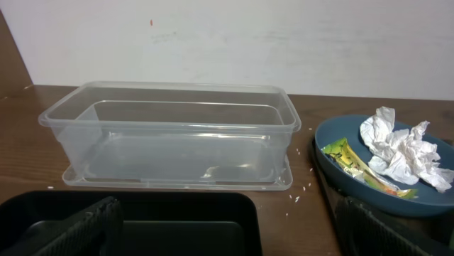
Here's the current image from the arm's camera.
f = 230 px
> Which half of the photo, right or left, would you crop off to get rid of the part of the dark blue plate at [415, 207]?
Right.
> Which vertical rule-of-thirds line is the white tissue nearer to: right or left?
Right.
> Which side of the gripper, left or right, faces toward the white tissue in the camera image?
Right.
